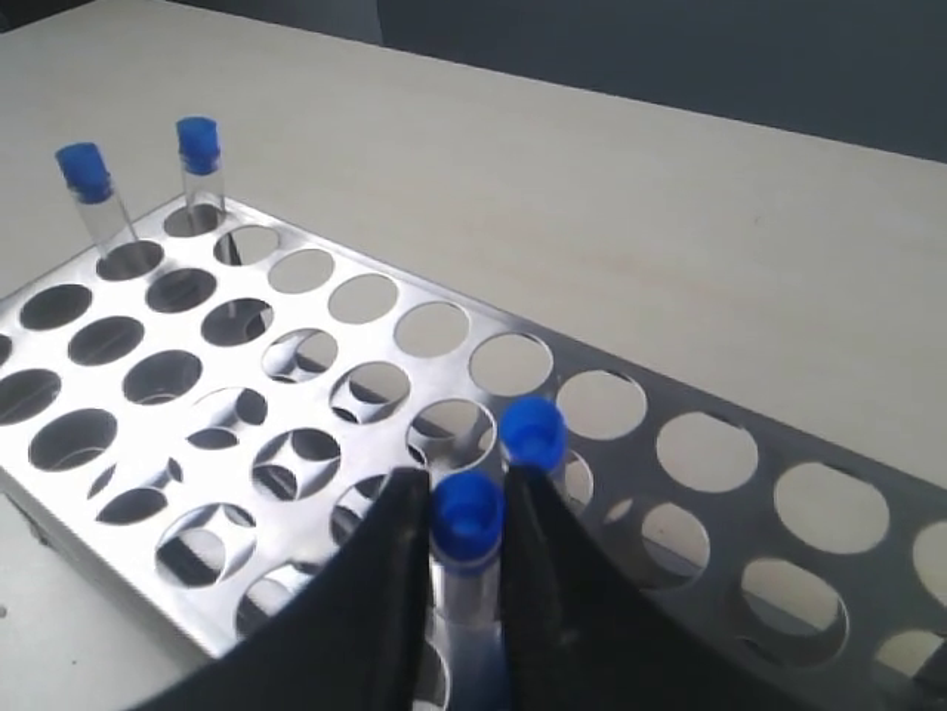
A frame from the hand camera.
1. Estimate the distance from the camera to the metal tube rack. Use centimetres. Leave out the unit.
19
